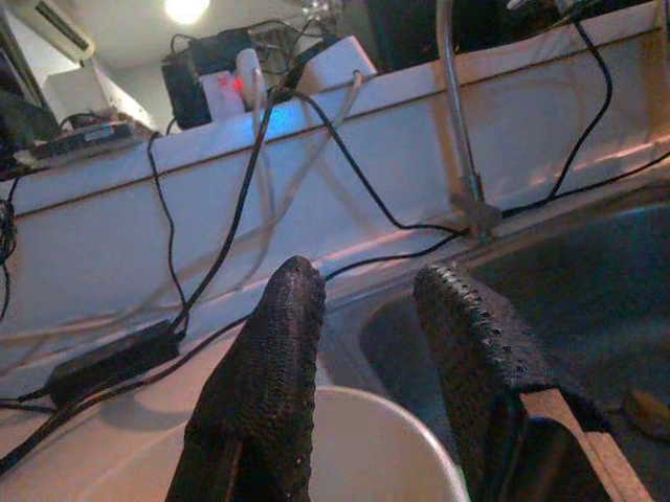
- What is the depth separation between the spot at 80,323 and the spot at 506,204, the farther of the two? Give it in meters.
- Along the optical axis, the spot at 506,204 is offset behind the spot at 80,323 by 0.126 meters.
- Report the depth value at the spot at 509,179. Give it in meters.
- The spot at 509,179 is at a depth of 0.622 meters.
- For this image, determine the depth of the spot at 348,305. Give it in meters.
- The camera's distance to the spot at 348,305 comes out to 0.487 meters.
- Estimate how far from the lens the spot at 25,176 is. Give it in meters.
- The picture puts the spot at 25,176 at a depth of 0.436 meters.
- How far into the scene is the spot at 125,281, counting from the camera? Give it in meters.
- The depth of the spot at 125,281 is 0.496 meters.
